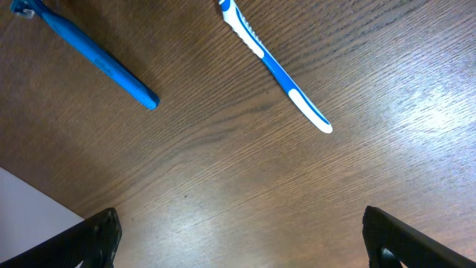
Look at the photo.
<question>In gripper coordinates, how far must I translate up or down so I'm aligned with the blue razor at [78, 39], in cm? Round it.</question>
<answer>Up by 6 cm.</answer>
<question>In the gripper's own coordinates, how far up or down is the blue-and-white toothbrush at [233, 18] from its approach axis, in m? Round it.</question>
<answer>Up by 0.07 m.</answer>
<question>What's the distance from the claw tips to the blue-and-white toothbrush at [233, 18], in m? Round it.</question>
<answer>Approximately 0.12 m.</answer>
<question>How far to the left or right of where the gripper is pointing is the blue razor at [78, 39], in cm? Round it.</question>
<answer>Left by 11 cm.</answer>
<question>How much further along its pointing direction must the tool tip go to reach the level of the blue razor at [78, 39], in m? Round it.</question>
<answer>Approximately 0.10 m.</answer>
